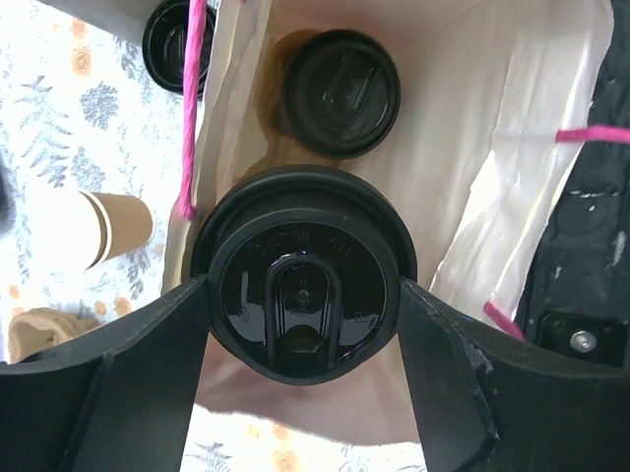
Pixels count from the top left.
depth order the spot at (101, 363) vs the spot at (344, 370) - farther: The spot at (344, 370)
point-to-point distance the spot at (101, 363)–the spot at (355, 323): 0.091 m
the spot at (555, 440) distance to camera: 0.058 m
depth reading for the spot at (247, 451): 0.490 m
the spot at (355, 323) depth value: 0.142 m
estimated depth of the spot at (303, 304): 0.141 m
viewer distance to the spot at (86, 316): 0.539 m
